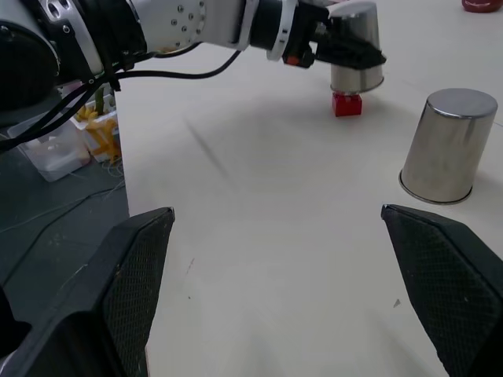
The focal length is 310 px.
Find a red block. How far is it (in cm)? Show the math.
Pixel: (346, 103)
Opposite edges: (332, 104), (361, 104)
Size in pixels = 361 - 332 = 29 px
Real size: about 3.3 cm
Distance from the camera = focal length * real size / size in pixels = 310 * 3.3 / 29 = 35.3 cm
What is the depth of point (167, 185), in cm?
32.3
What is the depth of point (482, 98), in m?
0.214
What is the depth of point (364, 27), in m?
0.289
